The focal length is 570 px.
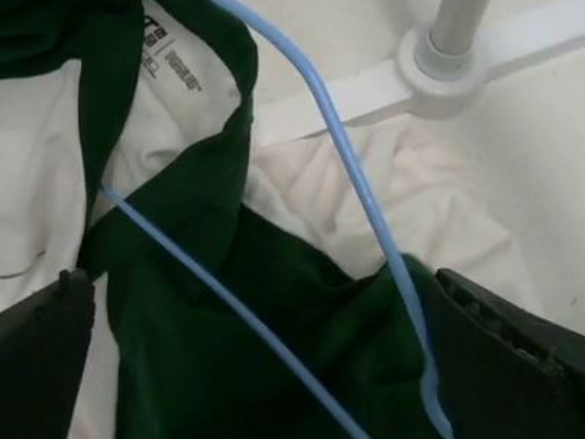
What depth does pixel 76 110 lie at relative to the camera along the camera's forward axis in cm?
25.5

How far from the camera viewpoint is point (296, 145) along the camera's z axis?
0.346 m

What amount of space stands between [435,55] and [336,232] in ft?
0.388

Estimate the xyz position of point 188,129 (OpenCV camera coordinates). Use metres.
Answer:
(-0.051, -0.044, 0.271)

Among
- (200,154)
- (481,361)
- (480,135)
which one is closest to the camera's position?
(481,361)

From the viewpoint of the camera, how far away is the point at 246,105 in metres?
0.267

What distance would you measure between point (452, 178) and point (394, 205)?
3.9 cm

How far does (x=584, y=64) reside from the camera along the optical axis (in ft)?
1.217

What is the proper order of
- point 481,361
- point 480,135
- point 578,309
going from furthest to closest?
1. point 480,135
2. point 578,309
3. point 481,361

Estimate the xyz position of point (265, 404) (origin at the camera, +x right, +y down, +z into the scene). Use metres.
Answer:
(-0.014, 0.088, 0.273)

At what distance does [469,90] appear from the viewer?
1.119ft

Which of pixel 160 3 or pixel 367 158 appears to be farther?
pixel 367 158

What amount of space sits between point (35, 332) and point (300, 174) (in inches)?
10.06

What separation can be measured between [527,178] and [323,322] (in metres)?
0.157

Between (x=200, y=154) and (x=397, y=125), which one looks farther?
(x=397, y=125)

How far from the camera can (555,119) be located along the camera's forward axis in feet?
1.177

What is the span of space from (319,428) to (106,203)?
0.150 metres

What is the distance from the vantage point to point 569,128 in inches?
14.03

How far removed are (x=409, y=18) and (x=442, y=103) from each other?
8.0 cm

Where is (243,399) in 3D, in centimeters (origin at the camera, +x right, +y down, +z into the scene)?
(-2.4, 8.4, 26.9)

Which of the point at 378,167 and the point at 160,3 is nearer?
the point at 160,3

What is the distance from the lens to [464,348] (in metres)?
0.093

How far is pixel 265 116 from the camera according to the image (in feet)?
1.146
